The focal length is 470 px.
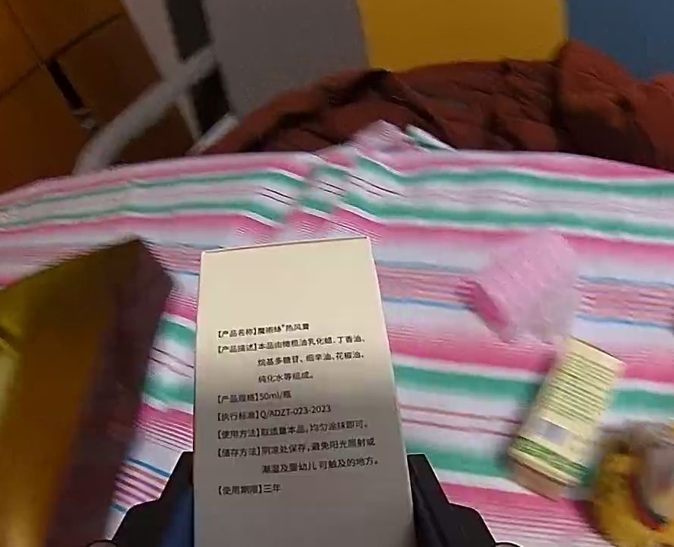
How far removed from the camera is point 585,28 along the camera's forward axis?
2.116ft

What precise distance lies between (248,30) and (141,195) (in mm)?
625

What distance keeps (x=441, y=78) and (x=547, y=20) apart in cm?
22.8

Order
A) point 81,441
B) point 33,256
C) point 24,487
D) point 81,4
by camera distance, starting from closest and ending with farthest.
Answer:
1. point 81,441
2. point 24,487
3. point 33,256
4. point 81,4

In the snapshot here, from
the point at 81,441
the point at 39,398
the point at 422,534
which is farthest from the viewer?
the point at 39,398

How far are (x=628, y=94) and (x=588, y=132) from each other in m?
0.079

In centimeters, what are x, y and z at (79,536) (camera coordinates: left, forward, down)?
(13.7, 19.5, 13.7)

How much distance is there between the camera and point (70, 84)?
1.126 m

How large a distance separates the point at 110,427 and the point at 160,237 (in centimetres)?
22.2

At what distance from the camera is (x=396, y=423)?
0.105m

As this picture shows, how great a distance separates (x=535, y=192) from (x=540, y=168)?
0.031 metres

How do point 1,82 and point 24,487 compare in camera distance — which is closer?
point 24,487

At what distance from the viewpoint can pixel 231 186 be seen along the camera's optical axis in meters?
0.449

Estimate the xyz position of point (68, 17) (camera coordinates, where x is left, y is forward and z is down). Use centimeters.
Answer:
(76.5, 108.5, -80.1)

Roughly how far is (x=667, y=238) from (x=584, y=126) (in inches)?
8.37

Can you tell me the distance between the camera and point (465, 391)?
24.1 cm

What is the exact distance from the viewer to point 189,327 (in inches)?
13.02

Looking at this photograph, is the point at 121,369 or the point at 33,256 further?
the point at 33,256

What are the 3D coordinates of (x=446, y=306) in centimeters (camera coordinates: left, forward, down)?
(-6.7, 28.4, 1.9)

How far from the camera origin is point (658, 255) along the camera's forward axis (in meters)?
0.267

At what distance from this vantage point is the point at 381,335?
0.120 metres

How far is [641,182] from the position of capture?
0.311 meters

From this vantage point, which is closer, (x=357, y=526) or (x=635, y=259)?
(x=357, y=526)
